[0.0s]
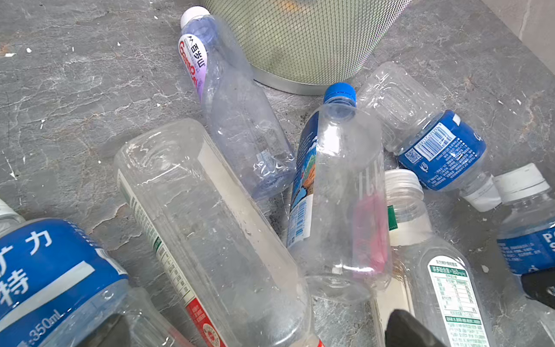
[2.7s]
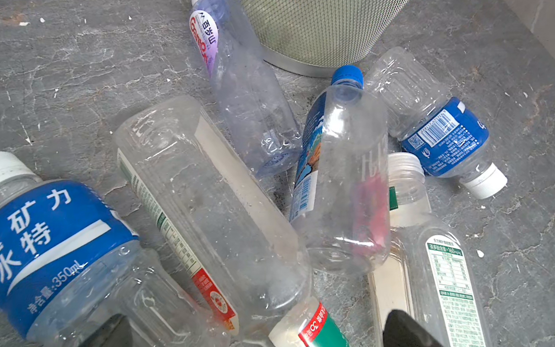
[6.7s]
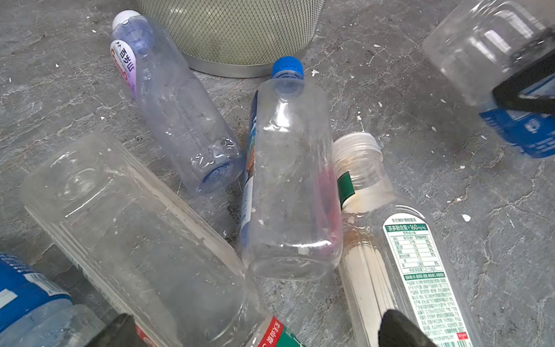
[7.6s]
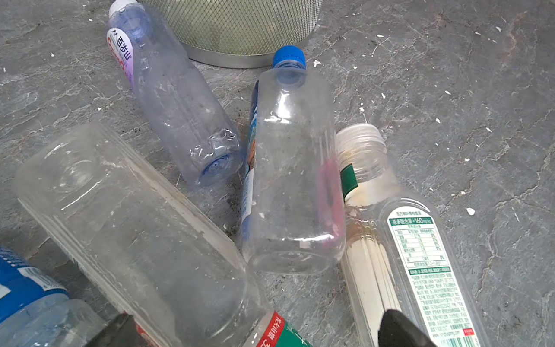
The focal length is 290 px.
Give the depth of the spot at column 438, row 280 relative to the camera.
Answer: I'd estimate 0.166 m.
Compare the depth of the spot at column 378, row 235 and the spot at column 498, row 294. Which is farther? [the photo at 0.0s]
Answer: The spot at column 498, row 294, I'd say.
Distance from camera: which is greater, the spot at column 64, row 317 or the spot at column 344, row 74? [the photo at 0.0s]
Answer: The spot at column 344, row 74 is the farther one.
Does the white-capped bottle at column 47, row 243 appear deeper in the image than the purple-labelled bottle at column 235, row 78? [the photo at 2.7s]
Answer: no
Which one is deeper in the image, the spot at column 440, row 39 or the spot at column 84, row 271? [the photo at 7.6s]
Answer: The more distant is the spot at column 440, row 39.
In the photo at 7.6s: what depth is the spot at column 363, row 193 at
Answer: About 0.204 m from the camera.
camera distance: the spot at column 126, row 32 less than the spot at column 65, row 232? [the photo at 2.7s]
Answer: no
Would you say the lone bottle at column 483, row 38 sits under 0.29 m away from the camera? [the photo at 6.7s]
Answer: yes
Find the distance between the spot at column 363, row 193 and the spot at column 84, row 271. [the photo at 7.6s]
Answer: Looks like 0.170 m.
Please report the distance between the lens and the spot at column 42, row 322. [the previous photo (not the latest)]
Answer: Somewhere near 0.127 m.
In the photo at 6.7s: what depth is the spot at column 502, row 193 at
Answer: Depth: 0.299 m.
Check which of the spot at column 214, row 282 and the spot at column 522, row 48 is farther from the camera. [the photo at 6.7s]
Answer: Probably the spot at column 522, row 48.
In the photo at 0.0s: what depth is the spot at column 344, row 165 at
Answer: Around 0.216 m.
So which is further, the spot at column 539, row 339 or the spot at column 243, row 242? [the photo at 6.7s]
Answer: That's the spot at column 539, row 339.
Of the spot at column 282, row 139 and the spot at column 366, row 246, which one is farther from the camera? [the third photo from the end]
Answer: Looks like the spot at column 282, row 139.
